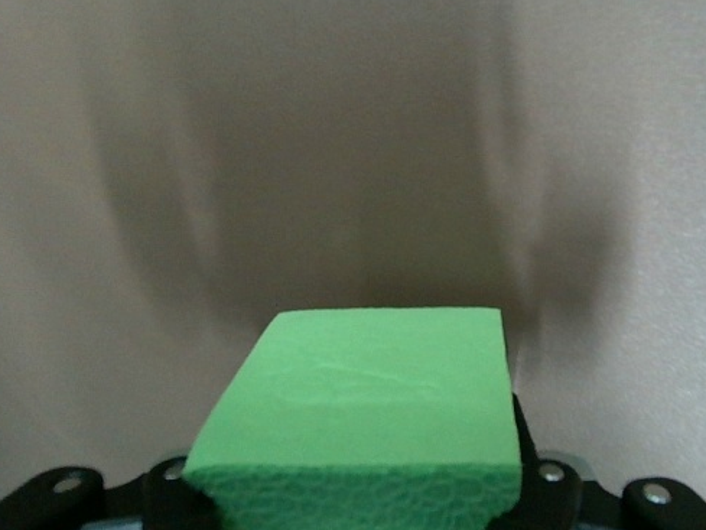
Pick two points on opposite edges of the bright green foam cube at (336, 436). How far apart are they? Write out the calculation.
True span ≈ 5.9 cm
Edges: (199, 436), (516, 436)
Apparent span = 516 - 199 = 317 px
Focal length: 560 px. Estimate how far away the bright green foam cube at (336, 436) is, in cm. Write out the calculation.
Distance = focal length · true span / apparent span = 560 · 5.9 / 317 = 10.4 cm
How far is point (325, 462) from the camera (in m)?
0.099
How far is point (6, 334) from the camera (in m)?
0.205
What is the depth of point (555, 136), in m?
0.139
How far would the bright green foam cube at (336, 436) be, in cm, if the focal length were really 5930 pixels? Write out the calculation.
Distance = focal length · true span / apparent span = 5930 · 5.9 / 317 = 110.4 cm
